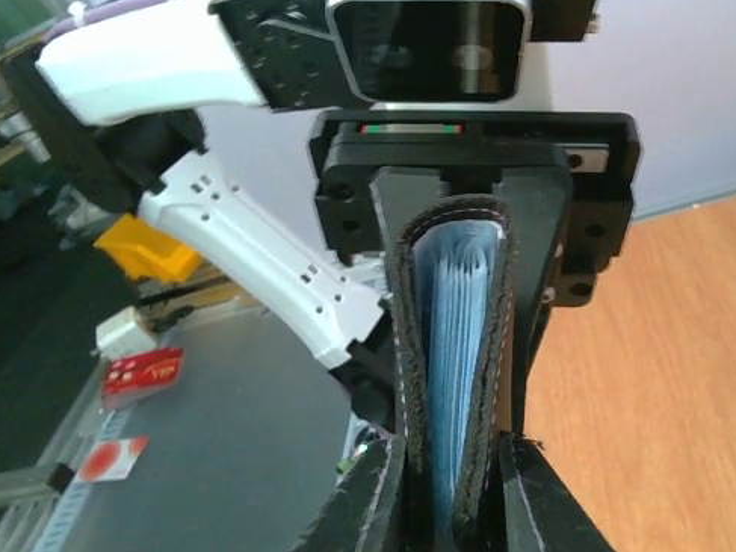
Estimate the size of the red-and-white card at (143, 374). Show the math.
True span ≈ 11.0 cm
Edges: (103, 388), (182, 362)
Apparent span = √((182 − 103)² + (388 − 362)²) = 83 px
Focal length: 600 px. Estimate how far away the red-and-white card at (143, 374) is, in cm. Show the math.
Distance = focal length × true span ÷ apparent span = 600 × 11.0 ÷ 83 = 79.5 cm
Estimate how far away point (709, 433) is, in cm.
47.7
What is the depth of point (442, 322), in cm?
10.6
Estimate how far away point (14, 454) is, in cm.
208.1
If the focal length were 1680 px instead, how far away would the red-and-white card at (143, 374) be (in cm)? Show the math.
Distance = focal length × true span ÷ apparent span = 1680 × 11.0 ÷ 83 = 222.7 cm
